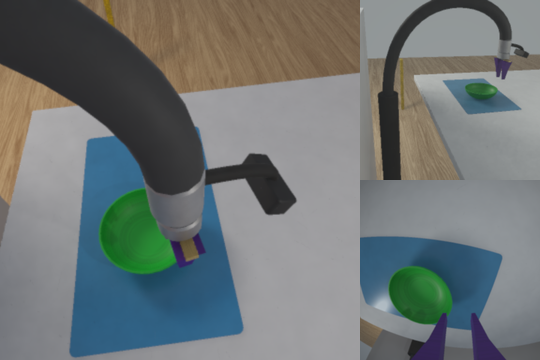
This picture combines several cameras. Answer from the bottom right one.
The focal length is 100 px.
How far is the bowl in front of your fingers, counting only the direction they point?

11.3 centimeters

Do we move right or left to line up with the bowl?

left

